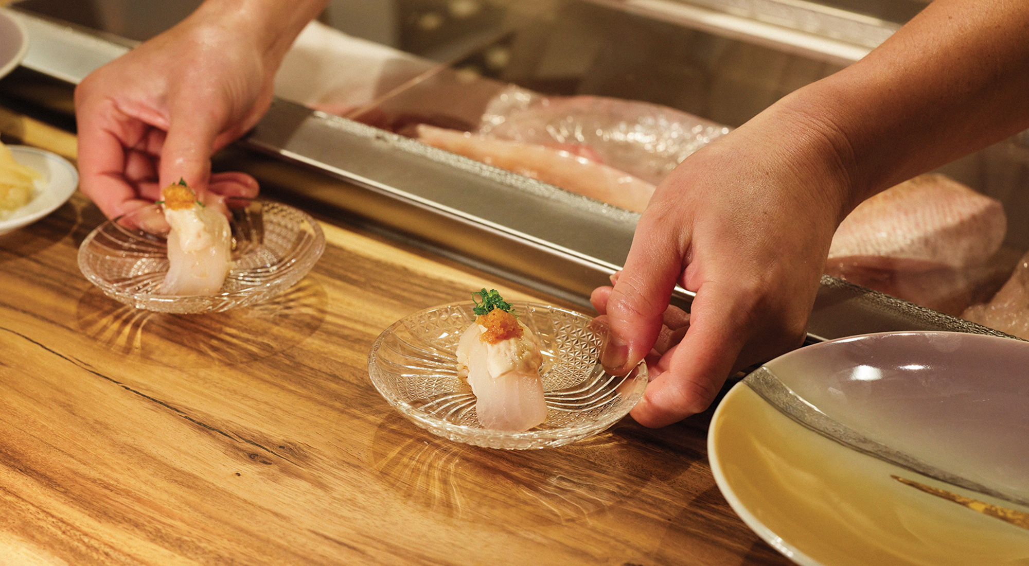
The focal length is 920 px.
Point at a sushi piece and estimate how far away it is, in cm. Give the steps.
Pixel: (502, 366)
Edge pixels: (483, 289), (517, 430)
Size in pixels = √((517 − 483)² + (430 − 289)²) = 145 px
Physical size ≈ 6.2 cm
Depth = focal length × physical size ÷ size in pixels = 920 × 6.2 ÷ 145 = 39.3 cm
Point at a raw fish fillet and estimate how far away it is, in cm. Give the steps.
Pixel: (601, 129)
Edge pixels: (485, 111), (726, 131)
Size in pixels = √((726 − 485)² + (131 − 111)²) = 242 px
Physical size ≈ 17.6 cm
Depth = focal length × physical size ÷ size in pixels = 920 × 17.6 ÷ 242 = 66.9 cm
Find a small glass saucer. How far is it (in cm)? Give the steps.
Pixel: (453, 400)
Edge pixels: (368, 365), (642, 388)
Size in pixels = √((642 − 368)² + (388 − 365)²) = 275 px
Physical size ≈ 12.4 cm
Depth = focal length × physical size ÷ size in pixels = 920 × 12.4 ÷ 275 = 41.5 cm
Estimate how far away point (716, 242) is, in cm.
38.1
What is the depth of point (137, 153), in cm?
58.4
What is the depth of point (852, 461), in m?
0.352
